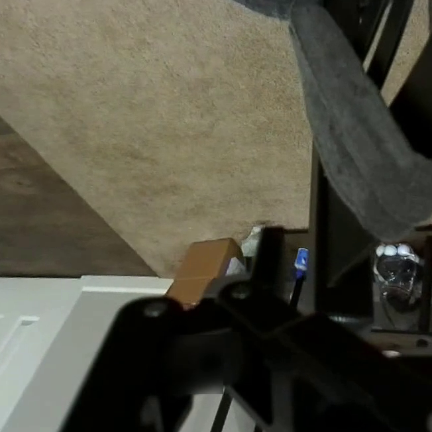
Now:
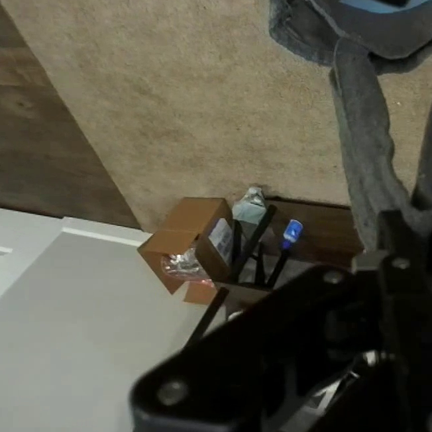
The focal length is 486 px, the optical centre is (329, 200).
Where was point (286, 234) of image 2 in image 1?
[297, 263]
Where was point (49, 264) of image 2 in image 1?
[76, 325]
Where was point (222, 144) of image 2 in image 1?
[219, 190]
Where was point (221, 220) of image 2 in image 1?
[233, 259]
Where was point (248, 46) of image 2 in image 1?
[227, 103]
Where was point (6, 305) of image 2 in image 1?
[44, 373]
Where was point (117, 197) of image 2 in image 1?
[129, 251]
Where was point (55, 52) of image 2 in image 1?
[43, 133]
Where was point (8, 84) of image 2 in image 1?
[3, 168]
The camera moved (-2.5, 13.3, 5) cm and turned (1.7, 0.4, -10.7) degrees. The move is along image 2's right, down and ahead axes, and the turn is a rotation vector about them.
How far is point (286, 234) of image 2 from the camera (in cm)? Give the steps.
Same point in image 1: (297, 263)
Lens distortion: small
With the camera's turn undone = (297, 263) rotated by (-1.7, -0.4, 10.7) degrees = (281, 270)
Disparity in y = 270 - 234 = 36 px
Pixels from centre = 270 - 200 = 70 px
Depth = (focal length * move down - pixels from centre * move ahead) / disparity = (486 * 13.3 - 70 * 5) / 36 = (6463.8 - 350) / 36 = 6113.8 / 36 = 169.8 cm
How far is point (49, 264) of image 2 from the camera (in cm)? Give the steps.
Same point in image 1: (76, 325)
Lens distortion: small
With the camera's turn undone = (76, 325) rotated by (-1.7, -0.4, 10.7) degrees = (50, 291)
Disparity in y = 291 - 264 = 27 px
Pixels from centre = 291 - 200 = 91 px
Depth = (focal length * move down - pixels from centre * move ahead) / disparity = (486 * 13.3 - 91 * 5) / 27 = (6463.8 - 455) / 27 = 6008.8 / 27 = 222.5 cm
